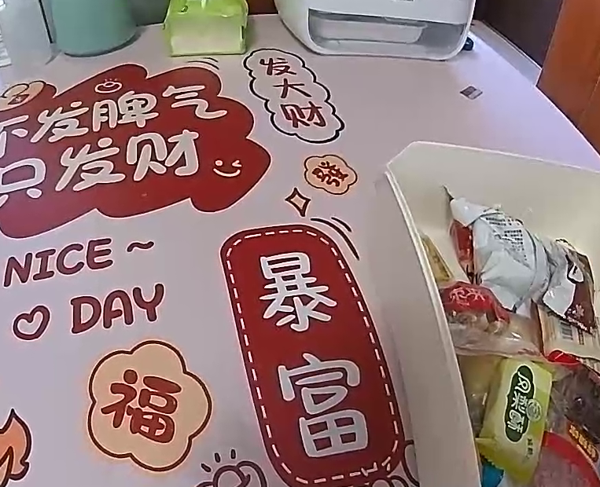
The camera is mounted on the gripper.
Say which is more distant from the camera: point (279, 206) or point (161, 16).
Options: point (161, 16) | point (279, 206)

point (161, 16)

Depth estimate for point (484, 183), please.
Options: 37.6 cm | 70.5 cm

37.6 cm

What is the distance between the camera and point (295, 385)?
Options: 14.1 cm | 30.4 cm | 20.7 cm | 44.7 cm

30.4 cm

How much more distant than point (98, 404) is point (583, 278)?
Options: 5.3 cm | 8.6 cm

5.3 cm

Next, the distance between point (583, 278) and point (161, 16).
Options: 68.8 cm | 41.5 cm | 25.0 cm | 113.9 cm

68.8 cm

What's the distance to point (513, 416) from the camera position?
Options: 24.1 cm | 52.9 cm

24.1 cm

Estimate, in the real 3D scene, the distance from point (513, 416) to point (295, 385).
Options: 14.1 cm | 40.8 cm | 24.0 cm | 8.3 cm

14.1 cm

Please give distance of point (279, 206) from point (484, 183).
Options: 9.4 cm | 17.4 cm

17.4 cm

